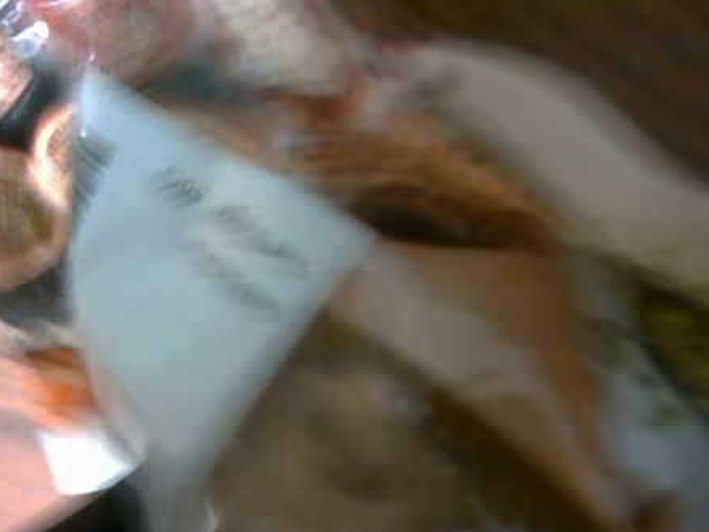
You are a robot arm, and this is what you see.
Does the gap between the lens and the surface at (279, 170) exceed 5 inches?
nope
Which one is closer to the lens, the surface at (12, 437) or the surface at (648, 41), in this image?
the surface at (648, 41)
In this picture, how far from the camera is the surface at (74, 170)?
approx. 3 inches
depth from camera for the blurred bag at pixel (429, 345)
approx. 3 inches
Say the depth of the surface at (440, 303).
approx. 3 inches
Work out how far the surface at (218, 45) is from the blurred bag at pixel (429, 345).
approx. 2 inches
Estimate the distance that separates the surface at (648, 41) and the surface at (279, 170).
approx. 2 inches
